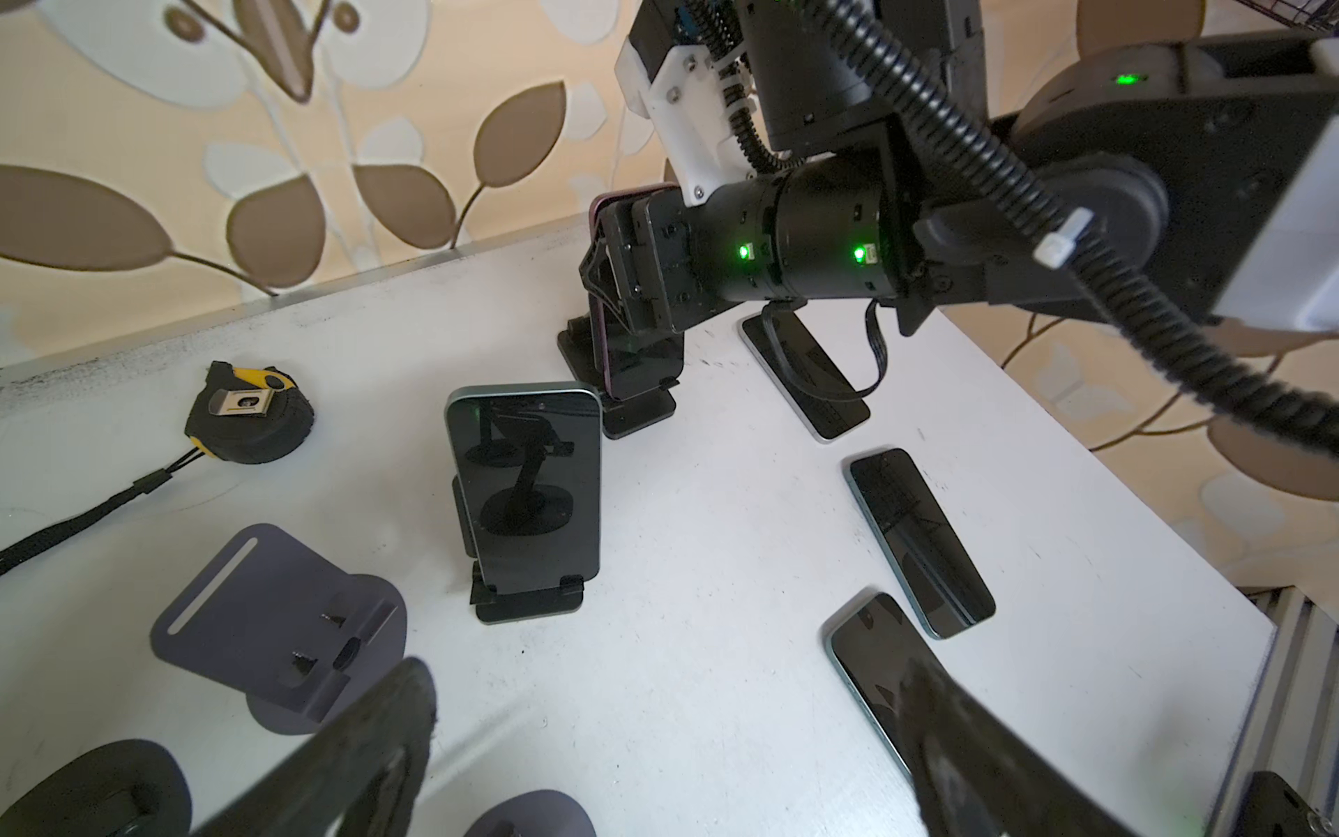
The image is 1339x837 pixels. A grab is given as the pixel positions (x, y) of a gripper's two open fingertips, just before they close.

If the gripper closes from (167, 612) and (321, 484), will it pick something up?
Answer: No

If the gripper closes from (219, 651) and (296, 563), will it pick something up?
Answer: No

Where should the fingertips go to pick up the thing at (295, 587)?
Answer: [[173, 704], [329, 525]]

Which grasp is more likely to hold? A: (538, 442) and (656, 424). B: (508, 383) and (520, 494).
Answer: B

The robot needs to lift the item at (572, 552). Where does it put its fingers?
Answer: [[437, 446], [612, 430]]

